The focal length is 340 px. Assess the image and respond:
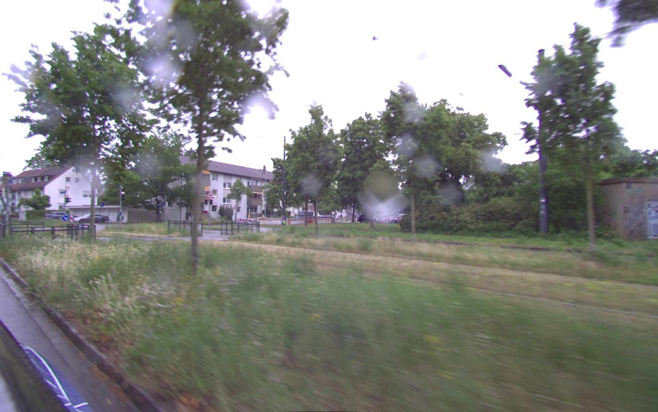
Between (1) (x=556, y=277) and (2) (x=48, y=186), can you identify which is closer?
(1) (x=556, y=277)

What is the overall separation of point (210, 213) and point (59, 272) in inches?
2217

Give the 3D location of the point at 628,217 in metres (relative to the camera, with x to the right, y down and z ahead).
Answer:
(16.25, 0.66, 18.26)

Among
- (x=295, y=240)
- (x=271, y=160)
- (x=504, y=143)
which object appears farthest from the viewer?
(x=271, y=160)

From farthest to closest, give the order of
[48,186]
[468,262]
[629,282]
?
[48,186], [468,262], [629,282]

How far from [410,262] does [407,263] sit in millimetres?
355

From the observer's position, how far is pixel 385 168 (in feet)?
85.1

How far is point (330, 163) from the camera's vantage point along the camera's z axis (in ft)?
60.3

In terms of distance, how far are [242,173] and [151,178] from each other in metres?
23.9

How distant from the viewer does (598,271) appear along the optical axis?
874 centimetres

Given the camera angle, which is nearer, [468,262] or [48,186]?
[468,262]

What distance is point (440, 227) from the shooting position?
24738mm

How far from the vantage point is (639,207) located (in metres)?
18.3

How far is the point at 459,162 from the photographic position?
79.7 ft

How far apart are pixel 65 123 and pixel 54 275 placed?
5.44 metres

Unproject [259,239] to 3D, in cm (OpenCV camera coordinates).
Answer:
(-345, 180, 1828)

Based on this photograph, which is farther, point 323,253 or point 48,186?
point 48,186

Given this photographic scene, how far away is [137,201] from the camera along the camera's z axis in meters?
49.1

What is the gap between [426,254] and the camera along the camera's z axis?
1200 centimetres

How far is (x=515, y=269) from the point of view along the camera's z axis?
31.7ft

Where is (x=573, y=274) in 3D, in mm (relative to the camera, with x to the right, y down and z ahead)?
(6483, 1753, 8899)

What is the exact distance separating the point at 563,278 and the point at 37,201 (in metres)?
74.0

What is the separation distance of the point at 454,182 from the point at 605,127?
58.6 ft
